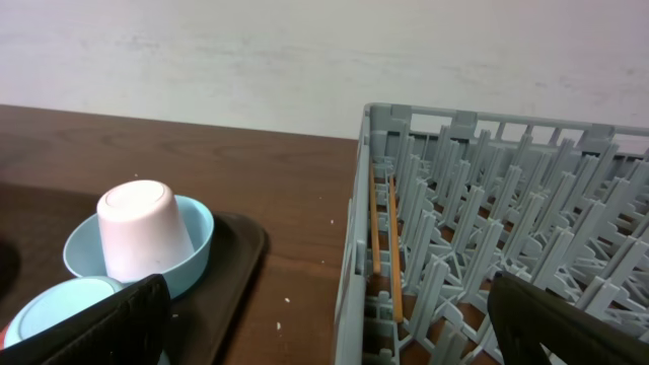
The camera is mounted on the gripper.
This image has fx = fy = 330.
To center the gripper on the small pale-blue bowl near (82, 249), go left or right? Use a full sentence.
To center on the small pale-blue bowl, the arm must translate left.
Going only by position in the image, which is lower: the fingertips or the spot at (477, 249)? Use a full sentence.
In the image, the fingertips appear lower than the spot at (477, 249).
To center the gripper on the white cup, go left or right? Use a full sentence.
To center on the white cup, the arm must translate left.
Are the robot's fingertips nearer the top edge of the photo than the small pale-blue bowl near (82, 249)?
No.
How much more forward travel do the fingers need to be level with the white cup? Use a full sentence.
Counting only the direction the gripper points, the white cup is ahead of the jaw tips by 13.9cm.
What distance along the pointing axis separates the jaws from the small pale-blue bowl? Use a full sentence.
The remaining forward travel before the fingers are even with the small pale-blue bowl is 15.4cm.
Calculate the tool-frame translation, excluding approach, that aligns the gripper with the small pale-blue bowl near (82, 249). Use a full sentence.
To center the small pale-blue bowl near (82, 249) on the tool axis, the gripper moves 20.4cm left and 9.7cm down.
